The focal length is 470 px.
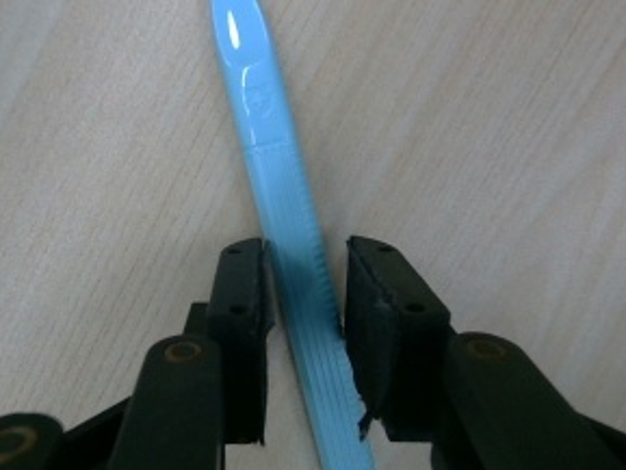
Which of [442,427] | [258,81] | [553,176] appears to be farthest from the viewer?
[553,176]

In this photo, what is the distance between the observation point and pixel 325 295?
97mm

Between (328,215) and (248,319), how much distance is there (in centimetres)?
5.0

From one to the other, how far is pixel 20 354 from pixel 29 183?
0.04 meters

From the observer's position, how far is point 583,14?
121 millimetres

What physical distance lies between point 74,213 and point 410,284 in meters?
0.07

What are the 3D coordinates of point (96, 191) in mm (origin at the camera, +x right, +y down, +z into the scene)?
(-49, -10, 103)

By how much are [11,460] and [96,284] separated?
0.06 meters

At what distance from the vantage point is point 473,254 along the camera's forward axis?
12.1cm

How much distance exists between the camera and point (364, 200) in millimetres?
115

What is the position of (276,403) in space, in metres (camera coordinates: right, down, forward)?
(-0.009, 0.042, 0.116)

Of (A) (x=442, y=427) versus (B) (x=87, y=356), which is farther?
(B) (x=87, y=356)

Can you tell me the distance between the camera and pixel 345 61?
11.1 cm

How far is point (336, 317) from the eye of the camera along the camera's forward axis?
10.3 cm

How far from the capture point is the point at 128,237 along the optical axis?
10.5 cm

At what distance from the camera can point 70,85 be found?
3.94 inches

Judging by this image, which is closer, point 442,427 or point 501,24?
point 442,427

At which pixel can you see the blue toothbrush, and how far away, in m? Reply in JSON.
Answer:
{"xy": [293, 232], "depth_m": 0.105}
